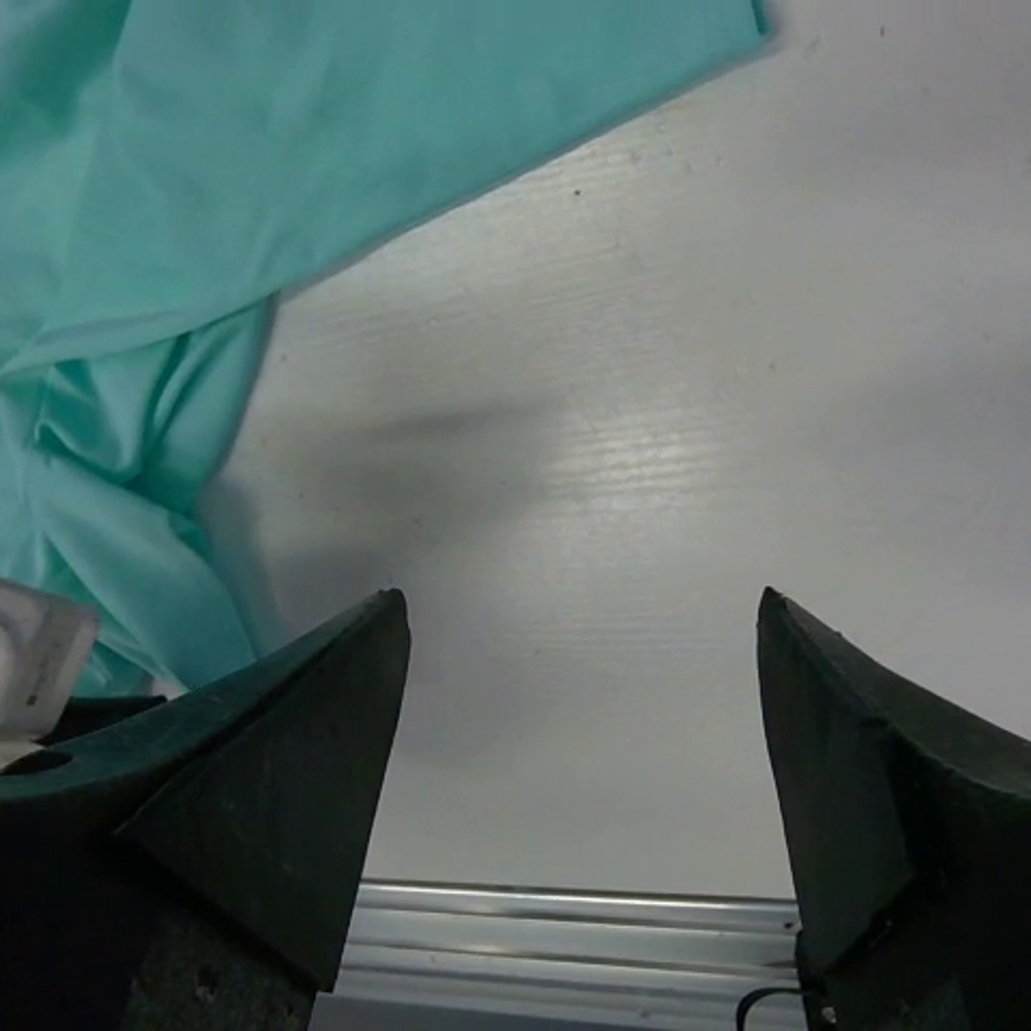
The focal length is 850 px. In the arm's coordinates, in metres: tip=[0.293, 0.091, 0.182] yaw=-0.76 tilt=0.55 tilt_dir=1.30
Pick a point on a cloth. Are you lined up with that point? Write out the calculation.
Cloth: at (129, 166)
Where the gripper would land: (732, 386)
Error right in the picture ≈ -0.234 m
Error up in the picture ≈ 0.074 m
Picture right, in the arm's axes = (cos(yaw), sin(yaw)) = (cos(-0.76), sin(-0.76)) = (0.725, -0.689)
Picture up, in the arm's axes = (-sin(yaw), cos(yaw)) = (0.689, 0.725)
Move = error right * picture right + error up * picture up = -0.234 * (0.725, -0.689) + 0.074 * (0.689, 0.725) = (-0.119, 0.215) m
New position = tip + move = (0.293, 0.091) + (-0.119, 0.215) = (0.174, 0.306) m
Length of the move = sqrt((-0.119)^2 + 0.215^2) = 0.246 m
Lined up (within 0.02 m)? 0.246 >= 0.02, so no
